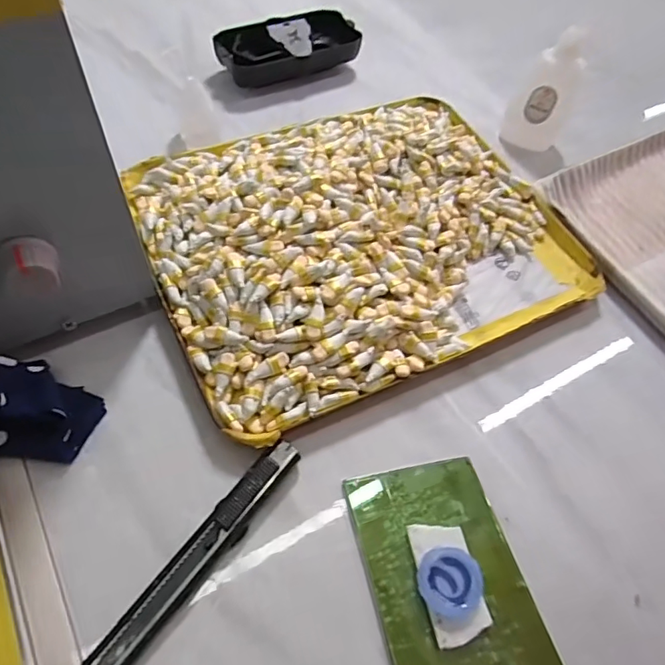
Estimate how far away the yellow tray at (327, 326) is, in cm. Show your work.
Endpoints: (185, 360), (544, 197)
Actual size ≈ 23.6 cm
Size in the image = √((544 − 185)² + (360 − 197)²) = 394 px
Focal length ≈ 500 px
Depth = focal length × actual size ÷ size in the image = 500 × 23.6 ÷ 394 = 29.9 cm
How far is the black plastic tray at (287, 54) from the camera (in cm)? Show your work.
Endpoints: (221, 64), (359, 30)
Actual size ≈ 11.3 cm
Size in the image = √((359 − 221)² + (64 − 30)²) = 142 px
Depth = focal length × actual size ÷ size in the image = 500 × 11.3 ÷ 142 = 39.8 cm
